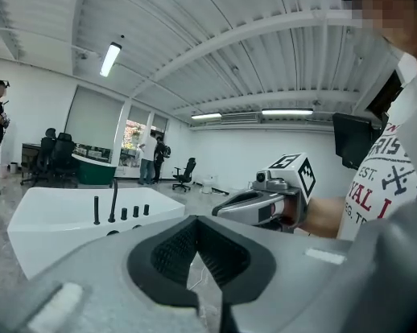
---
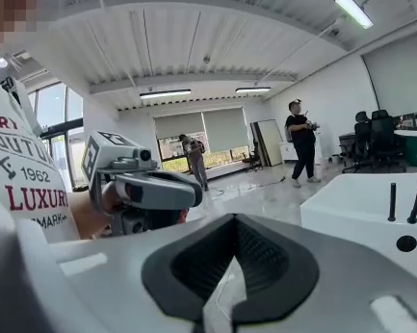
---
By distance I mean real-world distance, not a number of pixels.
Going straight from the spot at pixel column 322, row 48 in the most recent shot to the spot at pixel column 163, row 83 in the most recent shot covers 3.7 meters.
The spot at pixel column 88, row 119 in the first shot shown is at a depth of 2.3 meters.
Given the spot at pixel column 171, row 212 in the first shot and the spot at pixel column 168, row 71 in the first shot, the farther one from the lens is the spot at pixel column 168, row 71 in the first shot.
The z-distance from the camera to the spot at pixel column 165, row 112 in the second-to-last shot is 4.2 meters.
